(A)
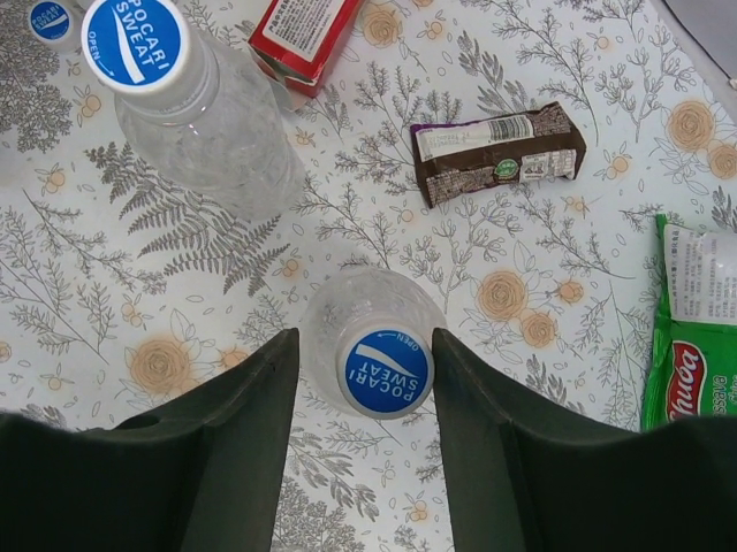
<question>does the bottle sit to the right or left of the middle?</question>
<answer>left</answer>
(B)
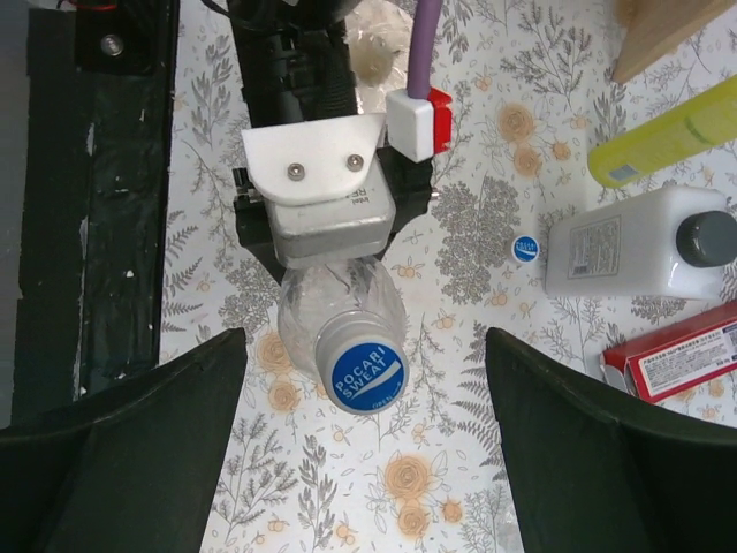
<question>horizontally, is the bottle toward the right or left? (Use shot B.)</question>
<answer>right</answer>
